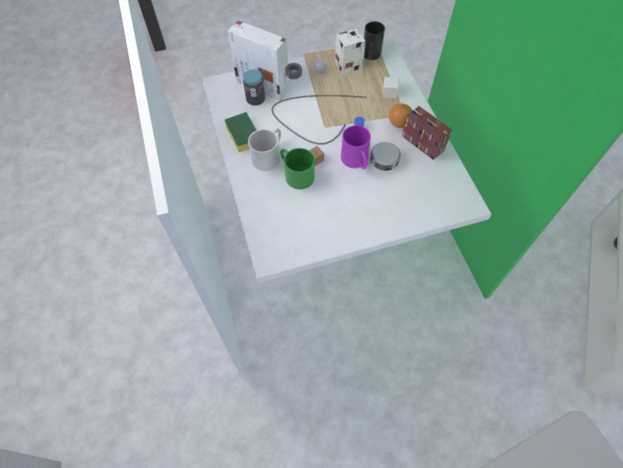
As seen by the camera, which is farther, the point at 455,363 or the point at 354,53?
the point at 455,363

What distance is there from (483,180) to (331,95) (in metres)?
0.658

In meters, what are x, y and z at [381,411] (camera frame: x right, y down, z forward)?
(0.261, 0.655, 1.836)

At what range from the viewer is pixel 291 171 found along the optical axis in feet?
4.409

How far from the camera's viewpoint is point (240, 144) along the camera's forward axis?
1.446m

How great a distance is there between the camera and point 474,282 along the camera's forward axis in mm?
2090

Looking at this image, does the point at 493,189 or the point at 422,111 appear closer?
the point at 422,111

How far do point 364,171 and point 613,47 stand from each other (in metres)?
0.659

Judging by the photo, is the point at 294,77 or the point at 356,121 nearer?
the point at 356,121

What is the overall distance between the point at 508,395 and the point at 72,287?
1.798m

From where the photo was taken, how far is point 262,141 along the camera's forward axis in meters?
1.450

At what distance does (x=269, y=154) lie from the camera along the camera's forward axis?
1.383m

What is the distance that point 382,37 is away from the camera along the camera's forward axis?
1602 millimetres

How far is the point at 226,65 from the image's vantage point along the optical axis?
2.735 m

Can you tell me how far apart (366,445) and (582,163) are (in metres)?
1.174

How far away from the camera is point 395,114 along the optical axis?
4.825ft

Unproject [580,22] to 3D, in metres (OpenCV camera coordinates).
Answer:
(0.640, -0.503, 1.182)
